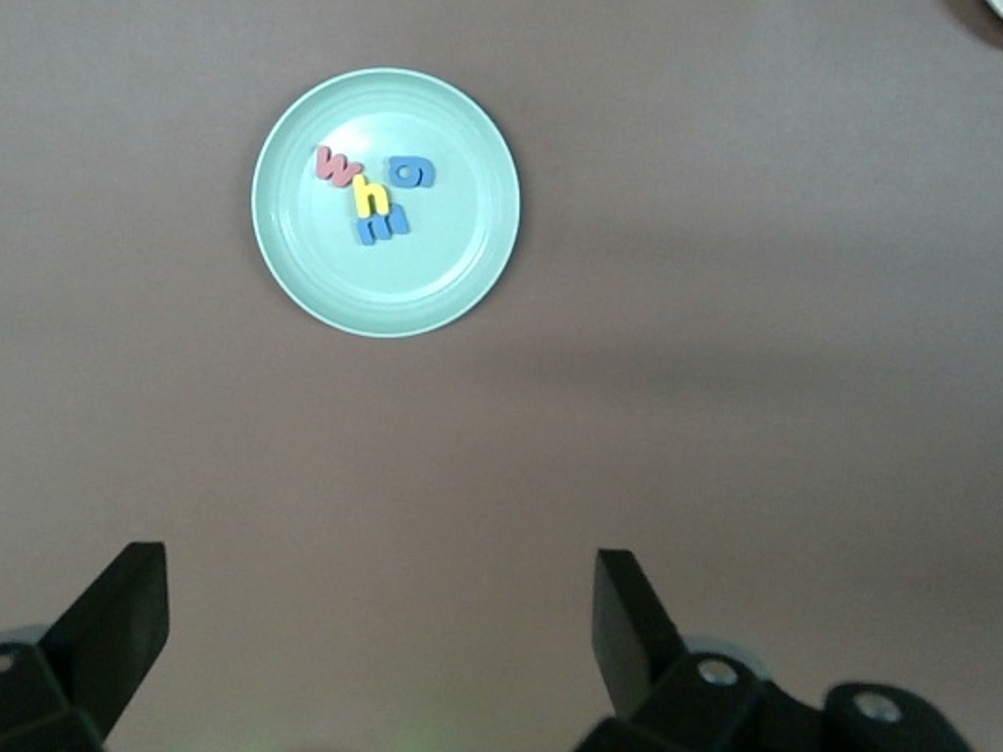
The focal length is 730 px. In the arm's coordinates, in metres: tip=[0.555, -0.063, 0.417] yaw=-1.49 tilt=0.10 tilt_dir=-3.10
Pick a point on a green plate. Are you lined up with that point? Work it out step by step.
Green plate: pixel (385, 293)
Where the gripper would land: (416, 290)
Gap right in the image ≈ -0.025 m
Gap up in the image ≈ -0.003 m
Image right, in the arm's axes = (cos(yaw), sin(yaw)) = (cos(-1.49), sin(-1.49)) = (0.081, -0.997)
Image up, in the arm's axes = (-sin(yaw), cos(yaw)) = (0.997, 0.081)
Move = gap right · image right + gap up · image up = -0.025 · (0.081, -0.997) + (-0.003) · (0.997, 0.081) = (-0.005, 0.025) m
Target = tip + move = (0.555, -0.063) + (-0.005, 0.025) = (0.550, -0.038) m
Length of the move = √((-0.005)² + 0.025²) = 0.025 m
Lined up (within 0.02 m)? 0.025 ≥ 0.02, so no
